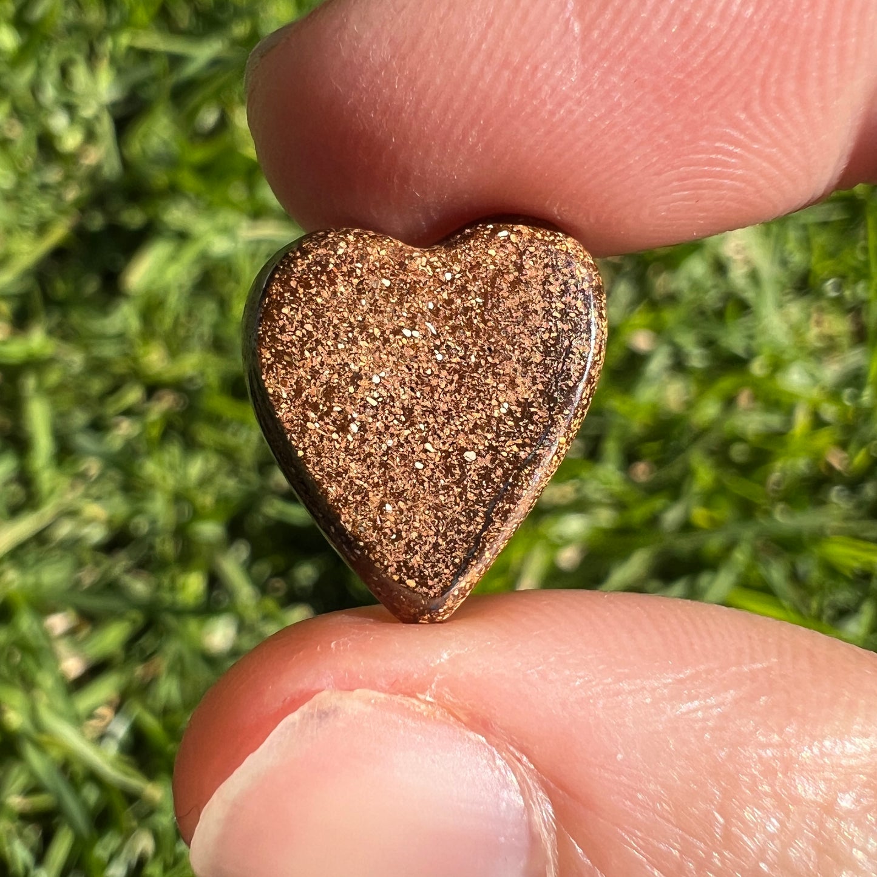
how far away is the heart-shaped gemstone located at (423, 394) from the camera in this shot
In inches, please. Roughly is fine. Say it as you would aloud.

Two inches

